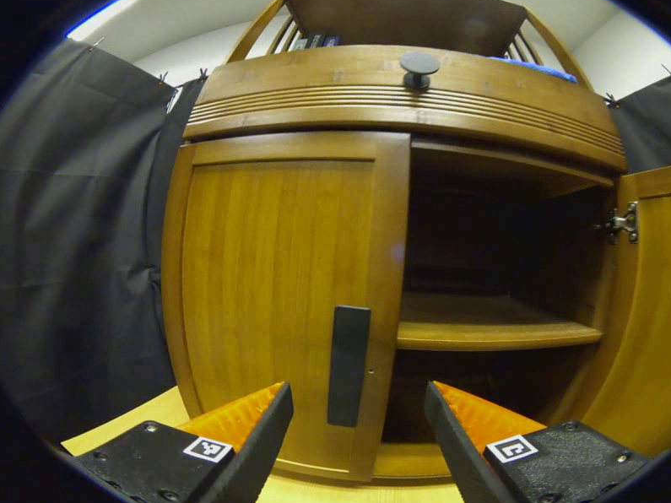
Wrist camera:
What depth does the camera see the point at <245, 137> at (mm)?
about 272mm
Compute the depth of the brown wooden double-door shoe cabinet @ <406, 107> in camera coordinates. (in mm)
about 239mm
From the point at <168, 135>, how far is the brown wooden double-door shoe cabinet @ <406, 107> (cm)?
about 110.1cm
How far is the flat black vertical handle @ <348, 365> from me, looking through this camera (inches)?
about 8.8in
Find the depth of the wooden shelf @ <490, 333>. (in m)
about 0.245m
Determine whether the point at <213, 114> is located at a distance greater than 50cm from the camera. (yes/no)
no
